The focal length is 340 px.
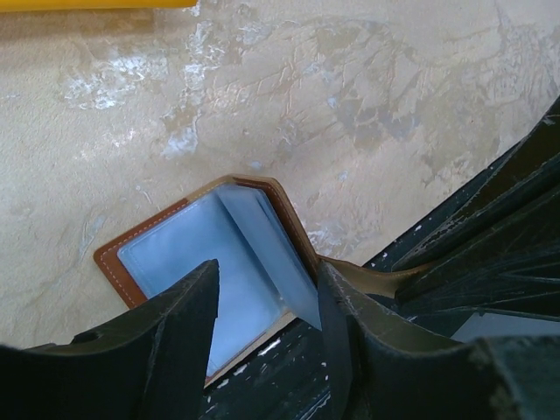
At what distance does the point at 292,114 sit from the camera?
0.229 meters

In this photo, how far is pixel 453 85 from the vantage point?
0.994 ft

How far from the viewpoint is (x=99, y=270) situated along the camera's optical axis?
0.593ft

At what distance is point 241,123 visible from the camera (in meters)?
0.212

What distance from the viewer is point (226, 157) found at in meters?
0.210

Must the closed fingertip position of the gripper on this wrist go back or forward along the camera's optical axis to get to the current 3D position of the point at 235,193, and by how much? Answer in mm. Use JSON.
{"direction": "forward", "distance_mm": 32}

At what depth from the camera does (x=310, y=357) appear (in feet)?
0.802

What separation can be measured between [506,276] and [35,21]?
0.738 feet

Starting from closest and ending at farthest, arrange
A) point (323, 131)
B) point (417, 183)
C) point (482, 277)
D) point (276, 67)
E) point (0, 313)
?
point (482, 277) → point (0, 313) → point (276, 67) → point (323, 131) → point (417, 183)

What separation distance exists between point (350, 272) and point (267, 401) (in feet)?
0.466

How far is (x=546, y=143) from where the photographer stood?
9.1 cm

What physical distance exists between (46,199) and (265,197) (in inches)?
4.42

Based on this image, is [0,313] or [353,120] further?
[353,120]

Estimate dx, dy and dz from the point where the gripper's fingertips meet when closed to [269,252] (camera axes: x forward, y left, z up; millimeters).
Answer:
(31, 1, 4)

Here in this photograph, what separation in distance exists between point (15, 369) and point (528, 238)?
0.357 ft

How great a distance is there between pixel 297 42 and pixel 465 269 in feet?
0.612

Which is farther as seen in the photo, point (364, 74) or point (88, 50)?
point (364, 74)

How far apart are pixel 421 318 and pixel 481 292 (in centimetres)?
19.8

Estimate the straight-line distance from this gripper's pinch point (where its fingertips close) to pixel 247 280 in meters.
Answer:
0.073

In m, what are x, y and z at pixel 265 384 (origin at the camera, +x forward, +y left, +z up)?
(0.229, 0.014, -0.116)

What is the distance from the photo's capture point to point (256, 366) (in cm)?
22.6

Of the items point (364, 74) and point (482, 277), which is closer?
point (482, 277)

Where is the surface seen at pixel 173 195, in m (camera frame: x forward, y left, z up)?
(0.197, 0.065, 0.010)

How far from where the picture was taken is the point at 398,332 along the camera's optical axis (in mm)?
75

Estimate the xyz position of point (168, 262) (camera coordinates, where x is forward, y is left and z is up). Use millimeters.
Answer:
(196, 67, -28)

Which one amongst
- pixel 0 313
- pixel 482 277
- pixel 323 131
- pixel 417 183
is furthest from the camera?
pixel 417 183

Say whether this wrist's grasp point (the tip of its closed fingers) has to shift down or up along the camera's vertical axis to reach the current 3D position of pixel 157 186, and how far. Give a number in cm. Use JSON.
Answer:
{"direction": "up", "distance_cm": 3.9}
